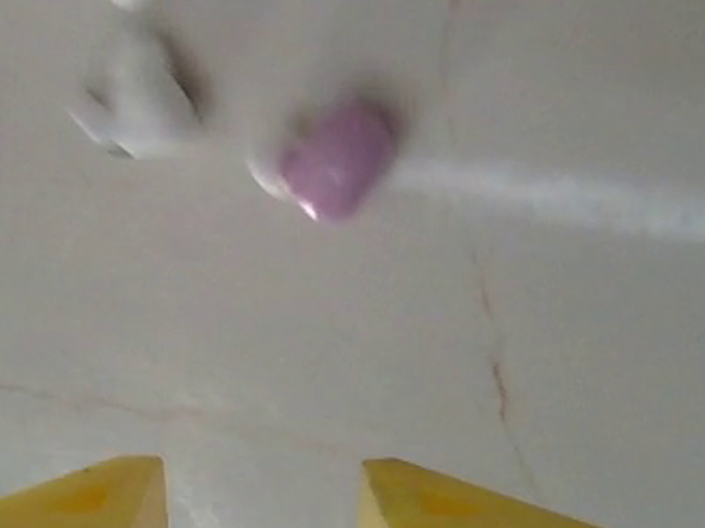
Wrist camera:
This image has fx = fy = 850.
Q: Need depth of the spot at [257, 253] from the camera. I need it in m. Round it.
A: It's roughly 0.18 m from the lens.
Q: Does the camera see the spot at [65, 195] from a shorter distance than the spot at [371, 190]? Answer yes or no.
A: no
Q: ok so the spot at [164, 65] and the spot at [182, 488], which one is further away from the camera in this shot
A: the spot at [182, 488]
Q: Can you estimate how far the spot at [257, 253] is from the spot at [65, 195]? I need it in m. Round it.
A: It comes to 0.05 m.
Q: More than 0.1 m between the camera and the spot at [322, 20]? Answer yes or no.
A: yes
